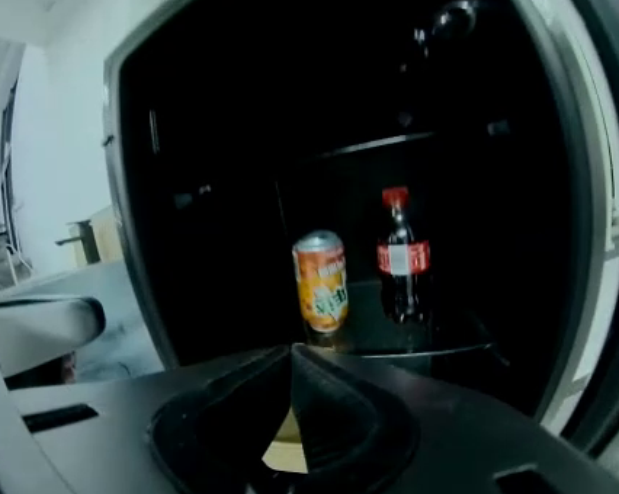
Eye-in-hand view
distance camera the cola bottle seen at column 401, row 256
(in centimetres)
23.6
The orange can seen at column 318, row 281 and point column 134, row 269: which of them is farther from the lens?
orange can seen at column 318, row 281
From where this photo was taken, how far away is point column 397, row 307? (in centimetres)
26.4
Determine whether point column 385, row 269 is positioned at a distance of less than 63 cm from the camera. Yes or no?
yes
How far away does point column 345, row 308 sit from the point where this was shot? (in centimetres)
28.1
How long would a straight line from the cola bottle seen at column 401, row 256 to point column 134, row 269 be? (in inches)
10.9
